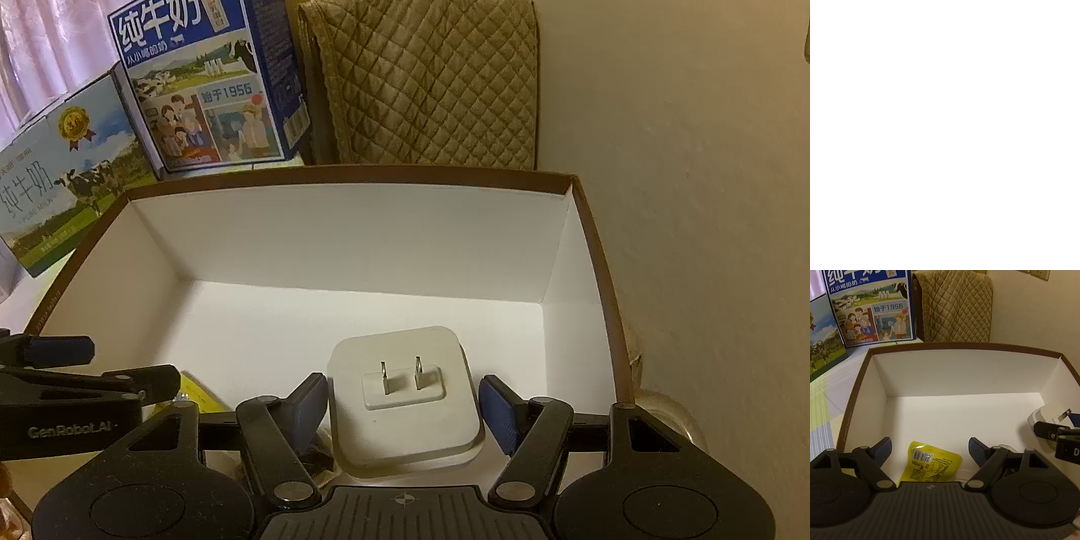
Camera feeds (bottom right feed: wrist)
Input: Depth reading at the yellow snack packet at pixel 932,463?
Output: 213 millimetres
Input: Between the white plug charger at pixel 1040,415 and the brown-rimmed box at pixel 862,386, how far is it?
Output: 225 millimetres
Input: what depth is the surface at 854,321 at
Output: 322 millimetres
Input: Measure the straight-line distance from the yellow snack packet at pixel 932,463 to the surface at 981,337.
Output: 699 millimetres
Input: How far is the surface at 854,321 away from the surface at 950,347?
Output: 309 millimetres
Input: Could you check if the brown-rimmed box at pixel 862,386 is closer to the camera than 100 millimetres? Yes or no?
Output: no
Input: Which is farther from the spot the photo was taken from, the white plug charger at pixel 1040,415 or the surface at 981,337?
Output: the surface at 981,337
Input: Hey, which is nearer the camera, the surface at 950,347 or the surface at 957,278?
Output: the surface at 950,347
